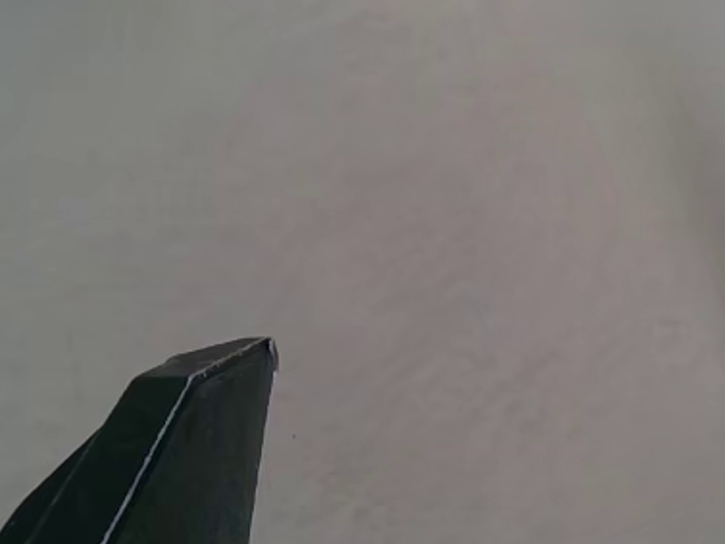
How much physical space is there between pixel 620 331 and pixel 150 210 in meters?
0.12

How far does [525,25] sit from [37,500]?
7.74 inches

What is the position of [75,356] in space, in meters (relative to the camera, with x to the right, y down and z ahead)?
(-0.061, 0.018, 0.172)

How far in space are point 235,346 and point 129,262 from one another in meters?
0.09

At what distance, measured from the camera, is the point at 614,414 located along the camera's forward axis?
0.590 ft

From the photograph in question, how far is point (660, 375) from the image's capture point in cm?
18.5

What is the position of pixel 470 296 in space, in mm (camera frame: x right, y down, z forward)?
(27, 6, 188)

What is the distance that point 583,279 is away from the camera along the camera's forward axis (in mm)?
194

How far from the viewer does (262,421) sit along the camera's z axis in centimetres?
10.3

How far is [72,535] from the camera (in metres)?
0.06

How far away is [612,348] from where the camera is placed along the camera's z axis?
0.613 ft

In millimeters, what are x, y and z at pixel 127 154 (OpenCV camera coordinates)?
(-56, -28, 192)

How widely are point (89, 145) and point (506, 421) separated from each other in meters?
0.12

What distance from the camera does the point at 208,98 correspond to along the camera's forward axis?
200mm

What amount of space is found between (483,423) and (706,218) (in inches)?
3.56

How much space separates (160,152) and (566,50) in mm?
118

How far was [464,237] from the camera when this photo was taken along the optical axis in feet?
0.64

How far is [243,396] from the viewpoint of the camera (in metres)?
0.09
